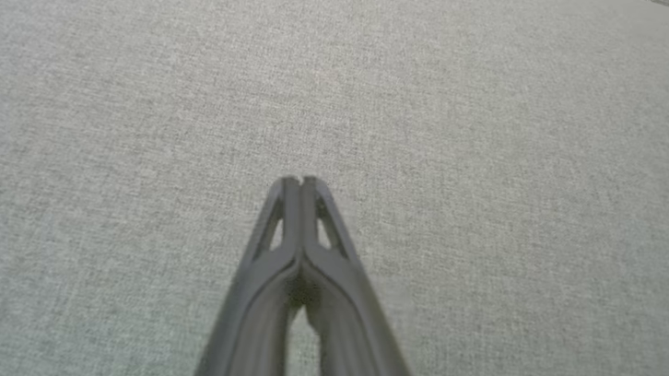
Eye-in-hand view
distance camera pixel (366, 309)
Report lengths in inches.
2.8 inches
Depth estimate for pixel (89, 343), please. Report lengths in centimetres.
13.0 centimetres
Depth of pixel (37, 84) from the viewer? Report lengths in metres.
0.174 metres
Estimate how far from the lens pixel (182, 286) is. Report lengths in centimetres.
14.5 centimetres
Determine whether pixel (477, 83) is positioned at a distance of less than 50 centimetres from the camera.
yes
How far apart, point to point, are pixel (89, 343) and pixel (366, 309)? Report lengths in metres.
0.101 metres
